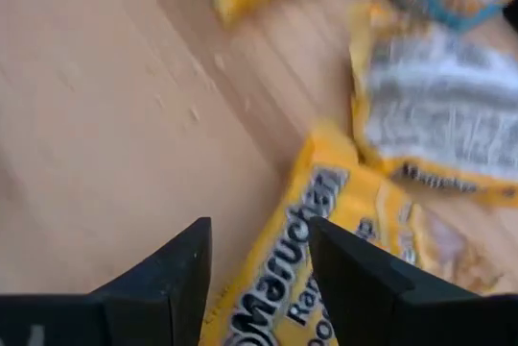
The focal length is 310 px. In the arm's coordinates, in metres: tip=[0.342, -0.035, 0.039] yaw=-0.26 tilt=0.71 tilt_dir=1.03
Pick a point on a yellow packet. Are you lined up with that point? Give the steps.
Yellow packet: at (444, 121)
Spot straight below the gripper: (231, 242)
Offset right in the image ~ 0.117 m
Offset up in the image ~ 0.066 m
Image right, in the arm's axes = (cos(yaw), sin(yaw)) = (cos(-0.26), sin(-0.26)) = (0.966, -0.257)
Image up, in the arm's axes = (-sin(yaw), cos(yaw)) = (0.257, 0.966)
Move = offset right * image right + offset up * image up = 0.117 * (0.966, -0.257) + 0.066 * (0.257, 0.966) = (0.130, 0.034) m
Goal = tip + move = (0.342, -0.035) + (0.130, 0.034) = (0.472, -0.001) m
Length of the move = sqrt(0.130**2 + 0.034**2) = 0.134 m
Lined up (within 0.02 m)? 0.134 >= 0.02, so no
